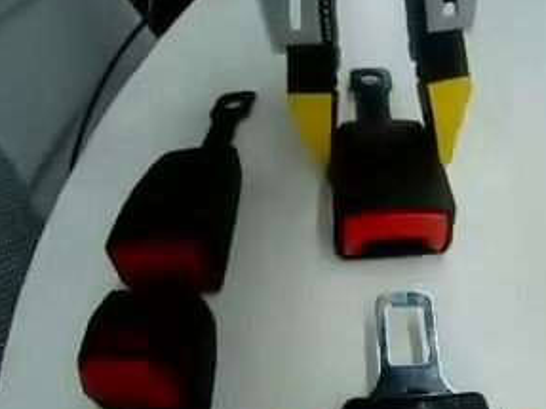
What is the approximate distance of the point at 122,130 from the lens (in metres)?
0.291

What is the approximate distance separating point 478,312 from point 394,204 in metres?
0.060

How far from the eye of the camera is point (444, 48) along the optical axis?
16.3cm

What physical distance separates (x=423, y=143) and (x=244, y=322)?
11.7cm

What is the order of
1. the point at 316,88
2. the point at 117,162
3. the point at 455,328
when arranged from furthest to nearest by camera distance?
1. the point at 117,162
2. the point at 316,88
3. the point at 455,328

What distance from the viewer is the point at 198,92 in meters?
0.307

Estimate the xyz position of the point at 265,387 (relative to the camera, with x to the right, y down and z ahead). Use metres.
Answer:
(-0.006, 0.069, 0.146)

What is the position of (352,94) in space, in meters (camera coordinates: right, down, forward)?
(0.049, -0.072, 0.253)

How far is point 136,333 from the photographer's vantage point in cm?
13.4

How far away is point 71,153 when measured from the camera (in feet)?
0.957

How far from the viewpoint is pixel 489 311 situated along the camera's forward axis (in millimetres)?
149

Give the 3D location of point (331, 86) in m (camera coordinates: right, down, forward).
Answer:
(0.024, -0.053, 0.176)

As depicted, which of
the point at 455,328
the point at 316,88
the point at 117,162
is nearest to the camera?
the point at 455,328

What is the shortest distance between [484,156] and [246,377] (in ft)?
0.597

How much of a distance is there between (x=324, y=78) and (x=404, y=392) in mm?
134

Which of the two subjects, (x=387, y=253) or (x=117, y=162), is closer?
(x=387, y=253)

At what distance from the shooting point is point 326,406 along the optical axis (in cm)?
13.6

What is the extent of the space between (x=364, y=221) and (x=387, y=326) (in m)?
0.043

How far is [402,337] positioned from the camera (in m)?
0.147

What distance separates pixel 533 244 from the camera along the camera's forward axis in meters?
0.169

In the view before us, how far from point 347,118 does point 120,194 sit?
0.146 meters

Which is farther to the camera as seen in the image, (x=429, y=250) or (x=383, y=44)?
(x=383, y=44)

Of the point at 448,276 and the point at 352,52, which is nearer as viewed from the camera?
the point at 448,276
